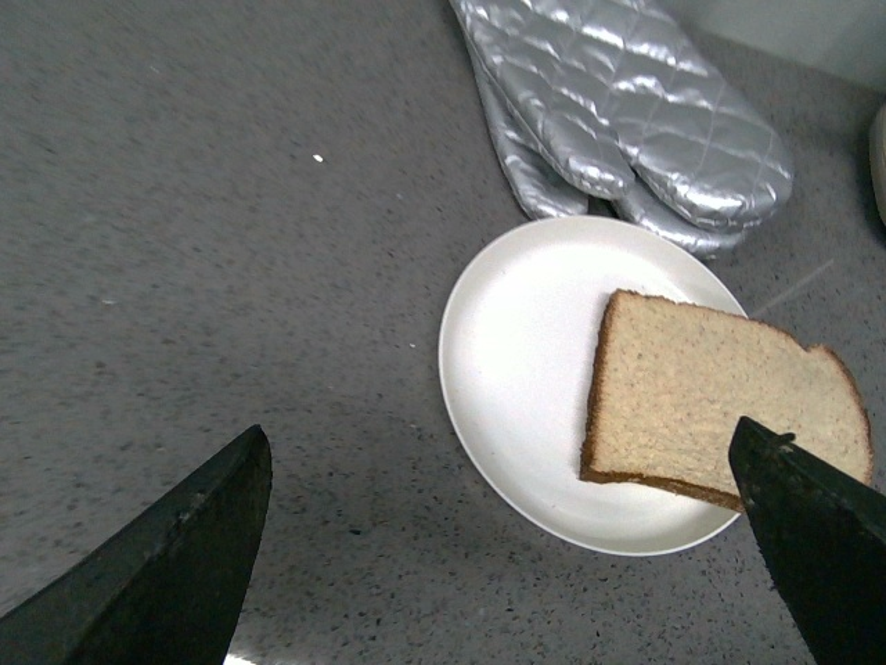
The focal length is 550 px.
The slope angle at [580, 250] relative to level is 31 degrees.
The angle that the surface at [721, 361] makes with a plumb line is 81 degrees.
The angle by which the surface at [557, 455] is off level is 1 degree.
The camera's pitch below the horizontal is 62 degrees.
